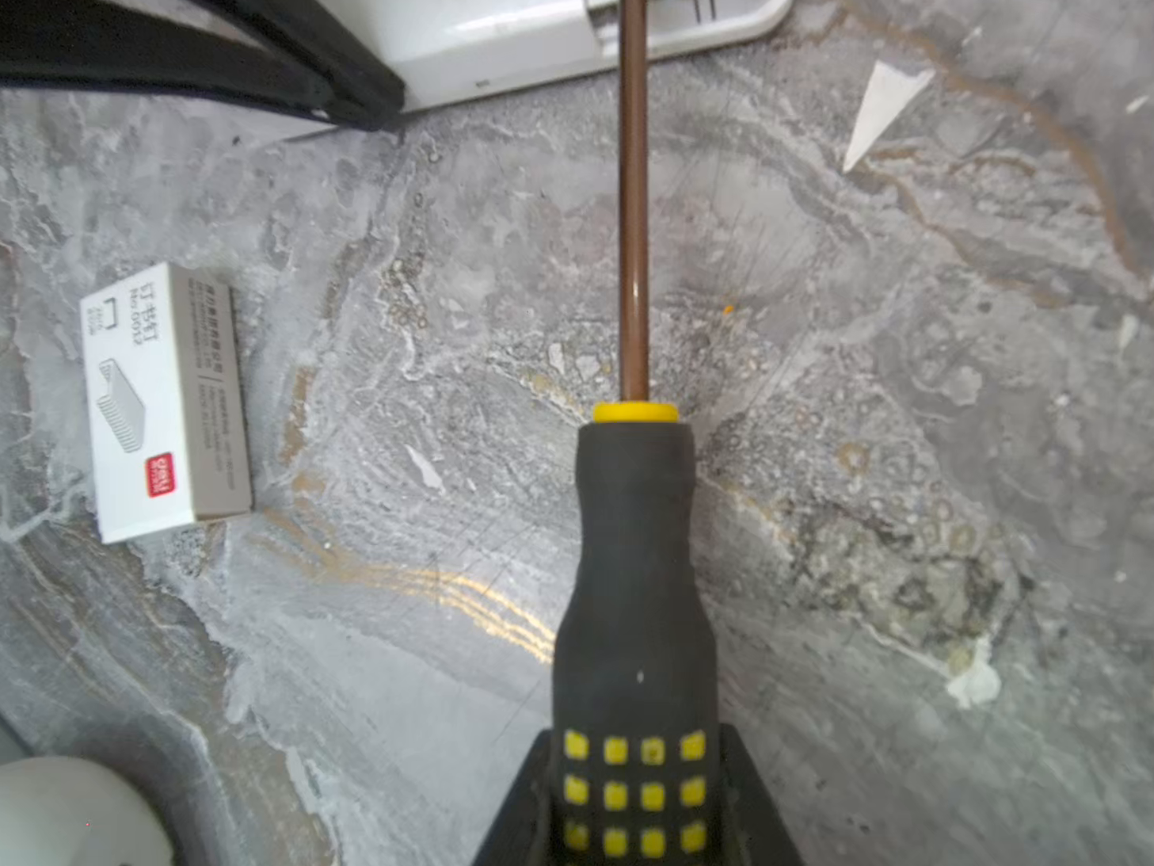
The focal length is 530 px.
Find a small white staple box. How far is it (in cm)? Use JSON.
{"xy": [165, 400], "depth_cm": 12.0}
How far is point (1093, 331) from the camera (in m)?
0.085
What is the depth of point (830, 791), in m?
0.092
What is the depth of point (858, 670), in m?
0.092
